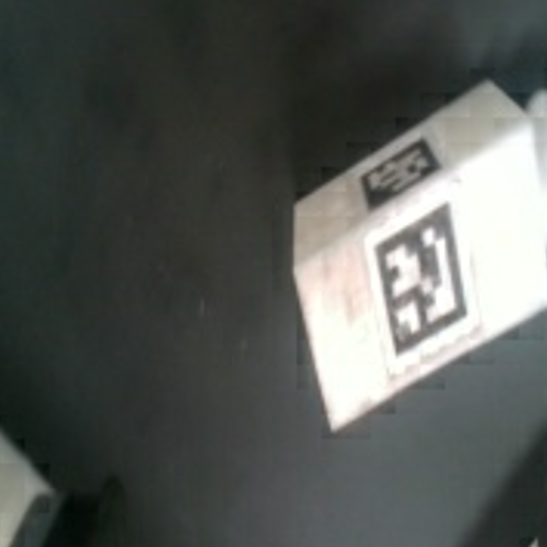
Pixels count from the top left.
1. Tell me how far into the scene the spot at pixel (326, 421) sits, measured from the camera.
6.6 in
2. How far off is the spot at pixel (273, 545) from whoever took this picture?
7.1 in
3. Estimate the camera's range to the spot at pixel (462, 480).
6.8 in
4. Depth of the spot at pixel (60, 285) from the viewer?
6.4 in
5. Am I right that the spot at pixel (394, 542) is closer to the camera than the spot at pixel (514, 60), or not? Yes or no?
no
